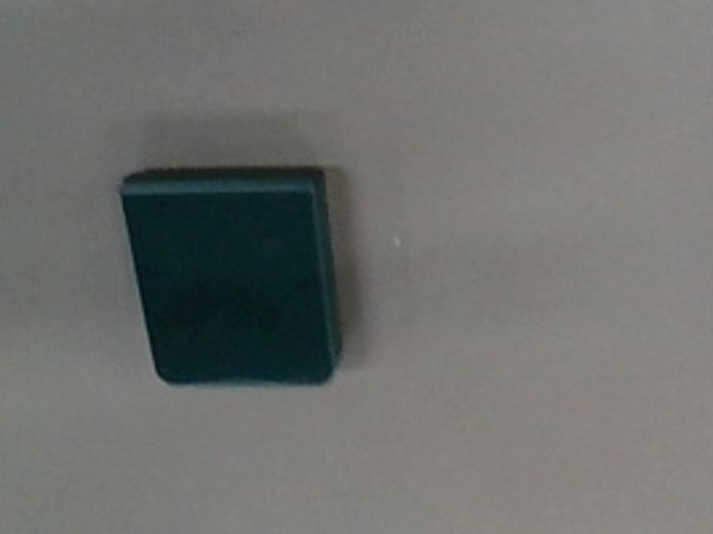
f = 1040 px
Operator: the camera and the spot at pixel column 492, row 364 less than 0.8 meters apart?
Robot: yes
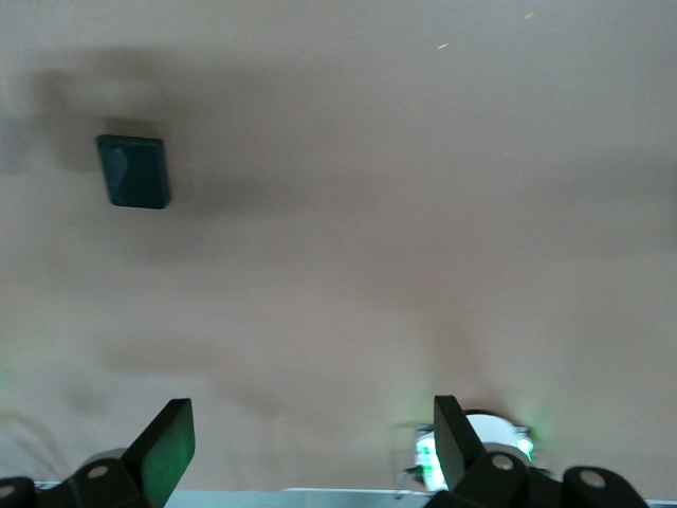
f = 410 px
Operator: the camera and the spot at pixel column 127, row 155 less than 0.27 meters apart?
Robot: no
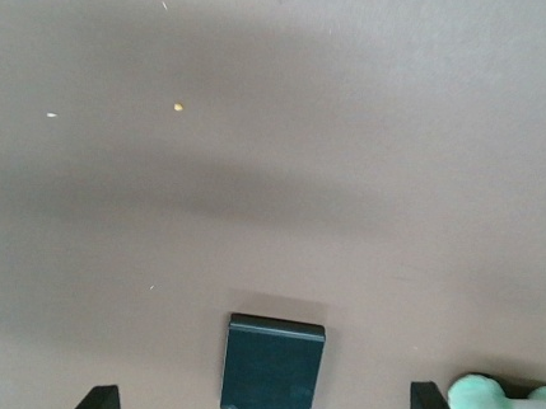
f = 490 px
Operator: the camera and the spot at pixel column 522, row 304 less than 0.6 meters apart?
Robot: yes
